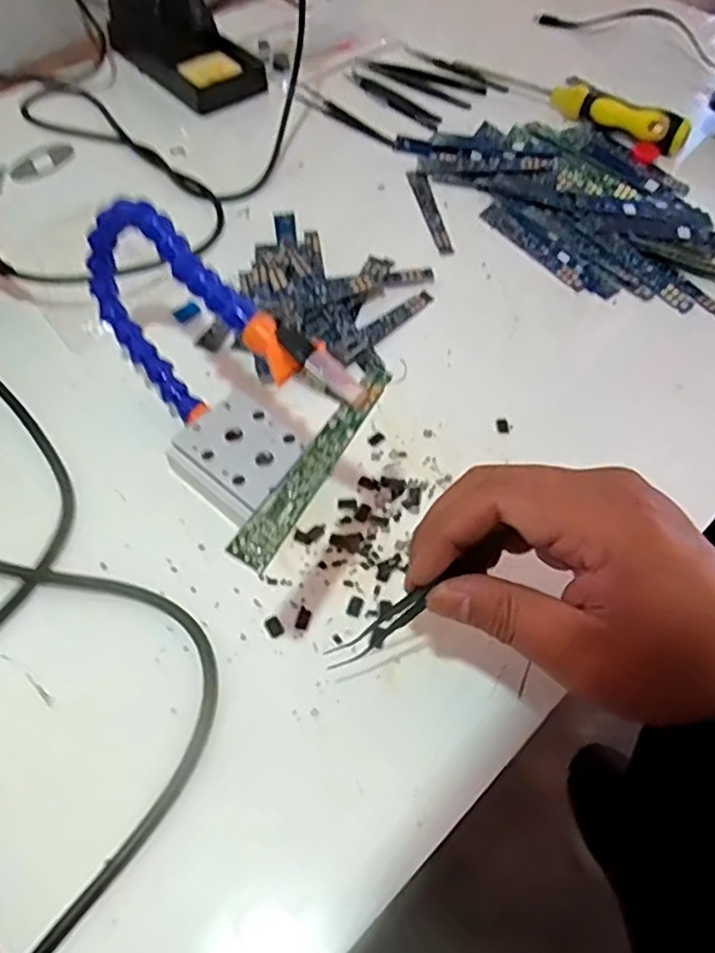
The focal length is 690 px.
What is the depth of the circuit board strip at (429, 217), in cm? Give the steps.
Endpoints: (414, 171), (448, 255)
True size ≈ 6.7 cm
Size in the image = √((448 - 414)² + (255 - 171)²) = 91 px
Depth = focal length × true size / size in the image = 690 × 6.7 / 91 = 50.8 cm
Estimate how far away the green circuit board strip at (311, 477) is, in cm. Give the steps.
Endpoints: (379, 367), (242, 562)
True size ≈ 9.1 cm
Size in the image = √((379 - 242)² + (562 - 367)²) = 238 px
Depth = focal length × true size / size in the image = 690 × 9.1 / 238 = 26.4 cm
